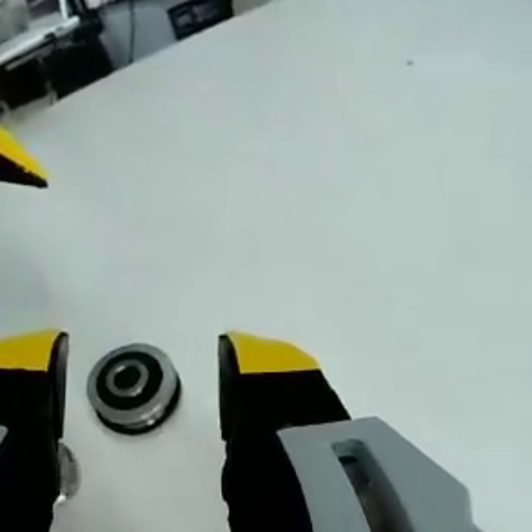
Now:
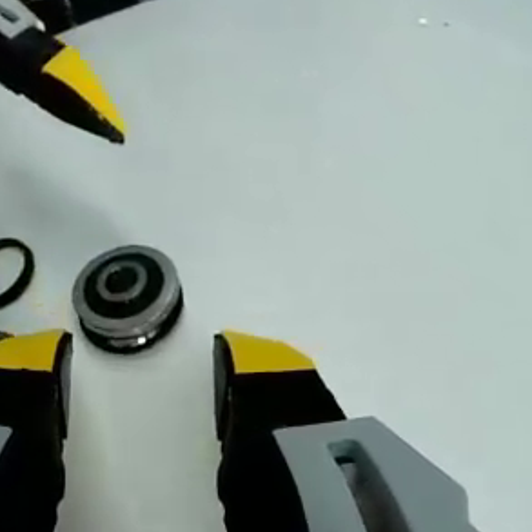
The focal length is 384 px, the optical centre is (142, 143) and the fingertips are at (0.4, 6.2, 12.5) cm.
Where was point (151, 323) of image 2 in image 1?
[156, 410]
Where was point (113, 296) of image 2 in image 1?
[121, 392]
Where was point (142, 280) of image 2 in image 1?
[145, 376]
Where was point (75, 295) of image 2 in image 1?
[89, 389]
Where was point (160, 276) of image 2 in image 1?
[159, 372]
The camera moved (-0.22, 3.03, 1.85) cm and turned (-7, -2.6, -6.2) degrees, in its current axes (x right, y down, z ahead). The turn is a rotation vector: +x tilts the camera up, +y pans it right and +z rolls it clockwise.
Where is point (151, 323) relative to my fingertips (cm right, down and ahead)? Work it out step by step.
Match in image 1: (156, 410)
Lens distortion: too large to triangulate
Depth ≈ 12.7 cm
Right of the camera ≈ 0.3 cm
Down from the camera ≈ 6.5 cm
Offset = (right, down, depth) - fingertips = (0.3, 6.5, 12.7) - (0.4, 6.2, 12.5) = (-0.1, 0.3, 0.2) cm
Between the fingers? yes
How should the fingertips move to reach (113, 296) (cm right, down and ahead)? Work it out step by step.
Match in image 1: (121, 392)
Lens distortion: too large to triangulate
Depth ≈ 13.4 cm
Right of the camera ≈ -1.1 cm
Down from the camera ≈ 5.7 cm
Offset = (right, down, depth) - fingertips = (-1.1, 5.7, 13.4) - (0.4, 6.2, 12.5) = (-1.5, -0.5, 0.9) cm
Between the fingers? maybe
